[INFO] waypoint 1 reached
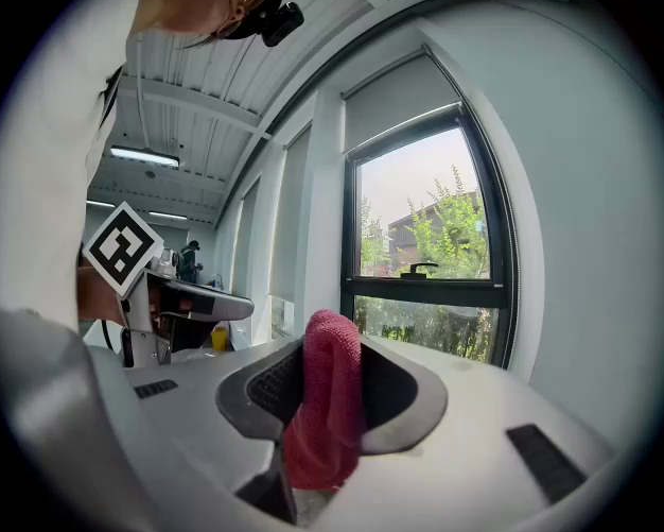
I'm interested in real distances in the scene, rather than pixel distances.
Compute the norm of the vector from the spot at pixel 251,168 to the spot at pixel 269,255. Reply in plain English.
The spot at pixel 251,168 and the spot at pixel 269,255 are 168.9cm apart.

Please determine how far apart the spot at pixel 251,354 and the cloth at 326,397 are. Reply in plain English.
The spot at pixel 251,354 and the cloth at 326,397 sit about 5.0cm from each other.

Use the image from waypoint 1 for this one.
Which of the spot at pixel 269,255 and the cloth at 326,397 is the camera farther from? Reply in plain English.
As for the spot at pixel 269,255 and the cloth at 326,397, the farther away is the spot at pixel 269,255.

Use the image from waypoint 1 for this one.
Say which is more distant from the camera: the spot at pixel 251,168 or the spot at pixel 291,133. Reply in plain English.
Ranking the spot at pixel 251,168 and the spot at pixel 291,133 by depth, the farther comes out as the spot at pixel 251,168.

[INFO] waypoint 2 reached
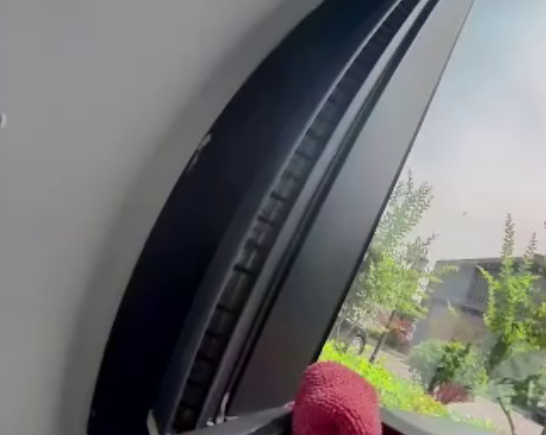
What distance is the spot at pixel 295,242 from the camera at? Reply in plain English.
From the look of it, the spot at pixel 295,242 is 14.8cm from the camera.

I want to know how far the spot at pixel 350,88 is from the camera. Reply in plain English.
Measured from the camera, the spot at pixel 350,88 is 16.5cm away.

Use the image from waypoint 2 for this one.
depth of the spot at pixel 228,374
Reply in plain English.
The distance between the camera and the spot at pixel 228,374 comes out to 12.5cm.

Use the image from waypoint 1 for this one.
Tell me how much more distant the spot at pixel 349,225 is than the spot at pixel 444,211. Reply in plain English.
The camera's distance to the spot at pixel 349,225 is greater than its distance to the spot at pixel 444,211 by 24.7cm.

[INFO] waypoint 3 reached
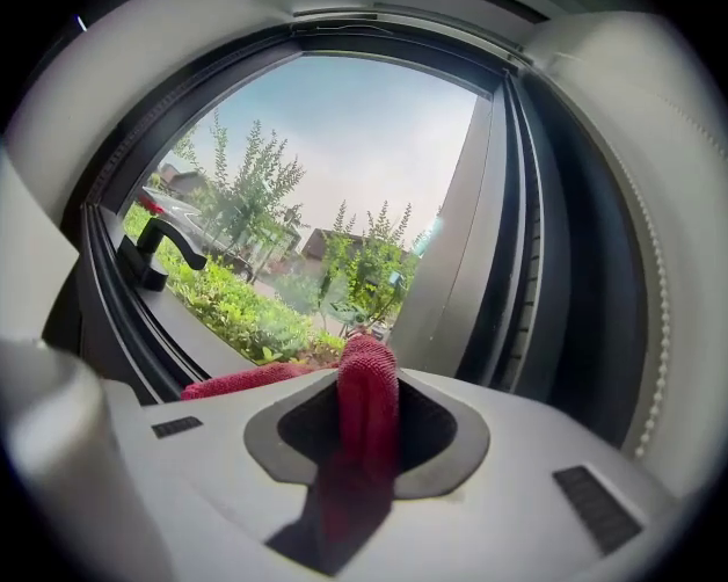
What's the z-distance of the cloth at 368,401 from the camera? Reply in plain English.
Measured from the camera, the cloth at 368,401 is 7.5cm away.

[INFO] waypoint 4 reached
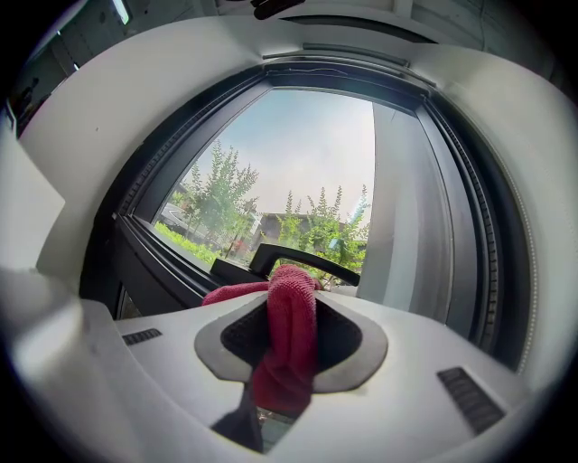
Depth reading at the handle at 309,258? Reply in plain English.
In this image, the depth of the handle at 309,258 is roughly 15.5cm.

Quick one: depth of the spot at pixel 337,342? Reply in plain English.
The camera sees the spot at pixel 337,342 at a depth of 6.5cm.

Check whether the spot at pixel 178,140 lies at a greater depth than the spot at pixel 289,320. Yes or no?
yes

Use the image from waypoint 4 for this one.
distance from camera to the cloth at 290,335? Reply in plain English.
The cloth at 290,335 is at a depth of 7.1cm.

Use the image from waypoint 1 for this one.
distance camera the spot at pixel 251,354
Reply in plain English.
Relative to the camera, the spot at pixel 251,354 sits at a depth of 7.0cm.

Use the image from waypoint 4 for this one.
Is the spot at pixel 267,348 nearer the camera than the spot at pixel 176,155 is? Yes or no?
yes

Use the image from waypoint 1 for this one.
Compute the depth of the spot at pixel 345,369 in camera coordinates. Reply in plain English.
Measured from the camera, the spot at pixel 345,369 is 7.7cm away.

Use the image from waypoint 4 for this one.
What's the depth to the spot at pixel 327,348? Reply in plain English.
The scene depth at the spot at pixel 327,348 is 7.0cm.

